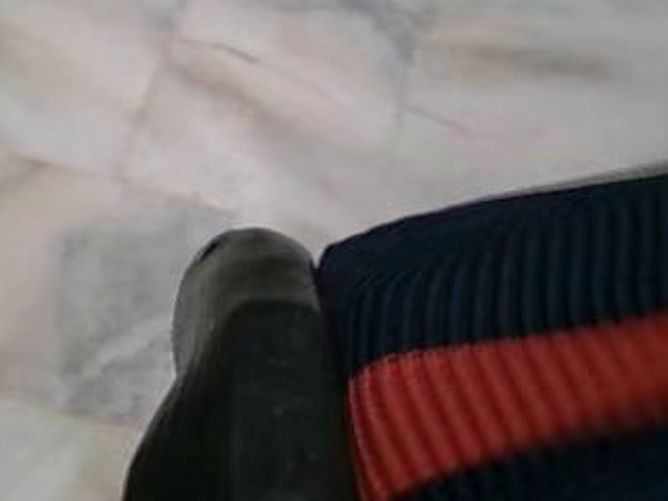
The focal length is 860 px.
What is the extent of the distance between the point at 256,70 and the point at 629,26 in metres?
0.46

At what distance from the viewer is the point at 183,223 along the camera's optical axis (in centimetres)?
82.7

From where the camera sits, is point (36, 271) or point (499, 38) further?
point (499, 38)

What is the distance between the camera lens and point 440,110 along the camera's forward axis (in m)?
0.94

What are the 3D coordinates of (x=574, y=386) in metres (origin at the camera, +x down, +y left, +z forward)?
(0.009, -0.017, 0.061)

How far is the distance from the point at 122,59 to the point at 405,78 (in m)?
0.31

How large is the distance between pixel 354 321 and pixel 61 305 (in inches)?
29.64

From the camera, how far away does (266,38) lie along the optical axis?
92.7cm

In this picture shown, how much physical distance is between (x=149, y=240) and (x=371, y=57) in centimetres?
32.9

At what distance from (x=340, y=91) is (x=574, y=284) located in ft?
2.86

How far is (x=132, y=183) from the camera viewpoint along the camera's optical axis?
0.83 meters

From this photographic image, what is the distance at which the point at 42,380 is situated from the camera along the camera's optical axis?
743mm

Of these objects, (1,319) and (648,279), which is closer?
(648,279)

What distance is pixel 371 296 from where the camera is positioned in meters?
0.07

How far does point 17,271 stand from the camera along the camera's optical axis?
0.78 meters

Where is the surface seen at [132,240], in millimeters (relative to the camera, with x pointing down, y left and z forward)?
(-10, 196, 810)

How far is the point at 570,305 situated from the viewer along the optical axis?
64 millimetres

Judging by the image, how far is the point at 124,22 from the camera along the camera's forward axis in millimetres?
899

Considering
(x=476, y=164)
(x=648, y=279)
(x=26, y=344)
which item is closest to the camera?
(x=648, y=279)

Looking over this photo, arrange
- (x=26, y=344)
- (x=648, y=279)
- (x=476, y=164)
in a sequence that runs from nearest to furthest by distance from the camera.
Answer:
(x=648, y=279), (x=26, y=344), (x=476, y=164)

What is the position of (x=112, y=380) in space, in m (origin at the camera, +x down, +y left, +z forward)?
(0.118, 0.202, 0.756)

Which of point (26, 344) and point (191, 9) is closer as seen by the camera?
point (26, 344)
